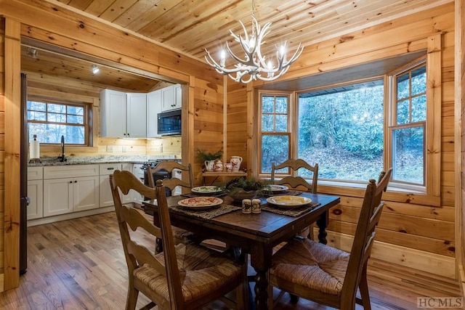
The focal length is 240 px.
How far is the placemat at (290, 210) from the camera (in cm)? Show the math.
Endpoints: (261, 206), (319, 205)
Real size ~ 36.1 cm
Apparent size = sqrt((319 - 261)**2 + (206 - 205)**2) = 58 px
Depth = focal length * real size / apparent size = 240 * 36.1 / 58 = 149.4 cm
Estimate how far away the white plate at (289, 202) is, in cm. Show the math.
Endpoints: (266, 201), (311, 201)
Real size ~ 30.4 cm
Apparent size = 311 - 266 = 45 px
Depth = focal length * real size / apparent size = 240 * 30.4 / 45 = 162.1 cm
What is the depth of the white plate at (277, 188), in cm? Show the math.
Endpoints: (264, 187), (288, 188)
Real size ~ 20.4 cm
Apparent size = sqrt((288 - 264)**2 + (188 - 187)**2) = 24 px
Depth = focal length * real size / apparent size = 240 * 20.4 / 24 = 204.0 cm
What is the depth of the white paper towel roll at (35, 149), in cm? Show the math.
Endpoints: (34, 140), (34, 159)
Real size ~ 27.1 cm
Apparent size = 159 - 140 = 19 px
Depth = focal length * real size / apparent size = 240 * 27.1 / 19 = 342.3 cm
